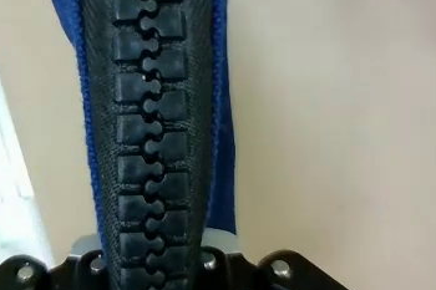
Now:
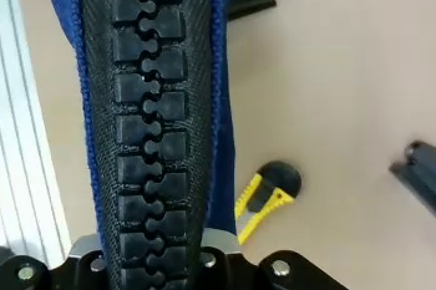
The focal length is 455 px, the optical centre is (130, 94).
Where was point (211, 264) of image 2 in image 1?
on the gripper
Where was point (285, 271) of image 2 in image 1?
on the gripper
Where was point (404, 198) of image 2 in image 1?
out of view
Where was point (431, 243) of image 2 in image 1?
out of view
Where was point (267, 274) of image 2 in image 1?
on the gripper
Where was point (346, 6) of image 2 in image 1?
out of view
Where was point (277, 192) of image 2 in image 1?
out of view
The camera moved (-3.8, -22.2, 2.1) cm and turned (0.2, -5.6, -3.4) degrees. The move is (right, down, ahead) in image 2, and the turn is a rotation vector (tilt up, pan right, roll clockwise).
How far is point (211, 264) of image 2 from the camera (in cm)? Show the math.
Same point in image 1: it moves with the camera, so can't triangulate
Estimated depth ≈ 10.4 cm
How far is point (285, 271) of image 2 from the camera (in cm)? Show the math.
Same point in image 1: it moves with the camera, so can't triangulate
Estimated depth ≈ 9.9 cm
